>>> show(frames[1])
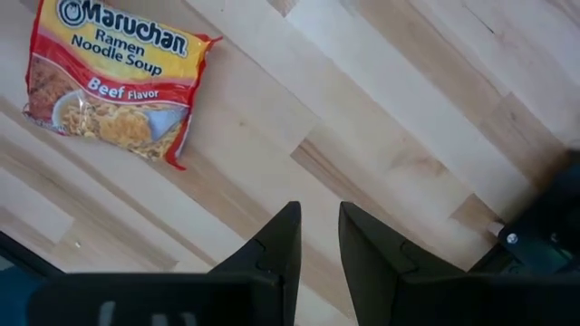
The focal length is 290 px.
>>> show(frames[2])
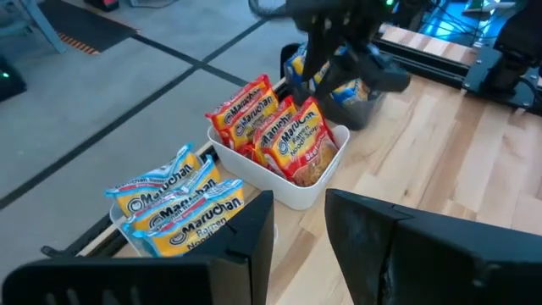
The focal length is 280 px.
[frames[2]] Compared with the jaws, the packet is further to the left in the image.
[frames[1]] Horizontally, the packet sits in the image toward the left.
